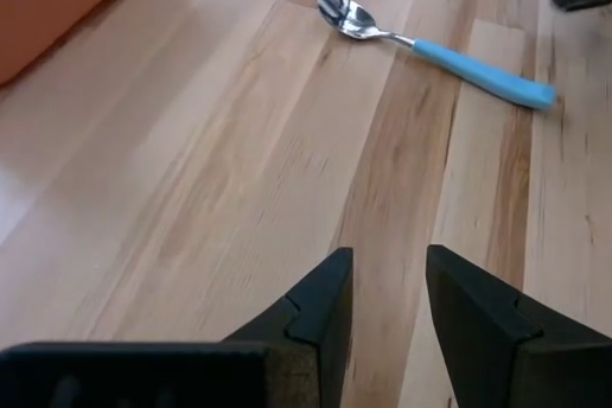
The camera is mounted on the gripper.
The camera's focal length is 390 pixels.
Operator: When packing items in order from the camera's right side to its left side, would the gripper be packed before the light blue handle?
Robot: no
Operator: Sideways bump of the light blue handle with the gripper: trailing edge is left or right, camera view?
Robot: left
